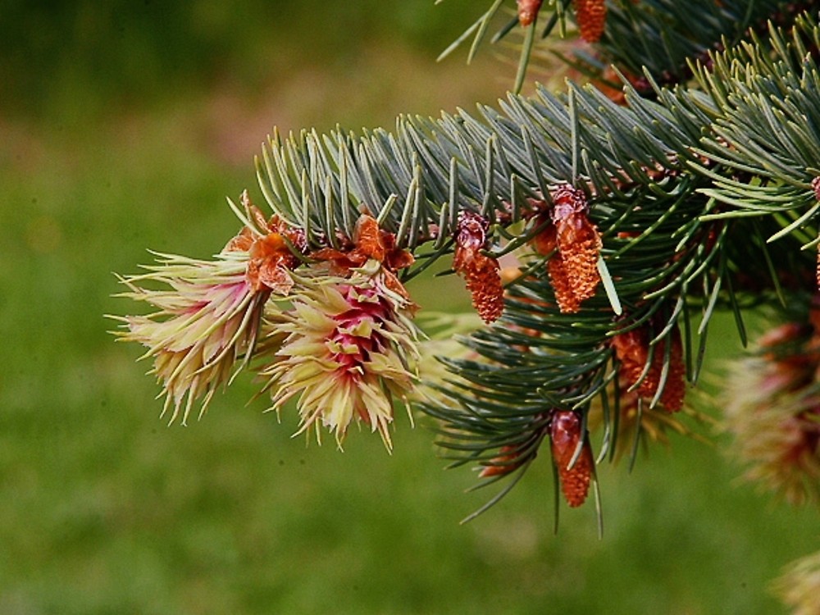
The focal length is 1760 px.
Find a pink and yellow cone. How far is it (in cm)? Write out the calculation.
Pixel: (344, 351)
Endpoints: (320, 441), (367, 261)
Size in the image = √((367 − 320)² + (441 − 261)²) = 186 px
True size ≈ 3.1 cm
Distance from the camera = focal length × true size / size in the image = 1760 × 3.1 / 186 = 29.3 cm
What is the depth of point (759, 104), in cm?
30.1
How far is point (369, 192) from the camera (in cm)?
30.4
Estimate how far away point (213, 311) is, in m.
0.30
